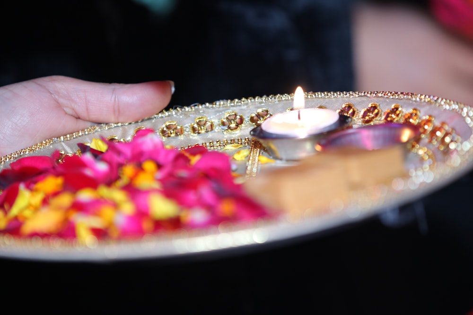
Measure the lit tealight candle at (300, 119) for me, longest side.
3.8 centimetres

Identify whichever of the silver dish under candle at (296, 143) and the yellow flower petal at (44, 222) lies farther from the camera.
the silver dish under candle

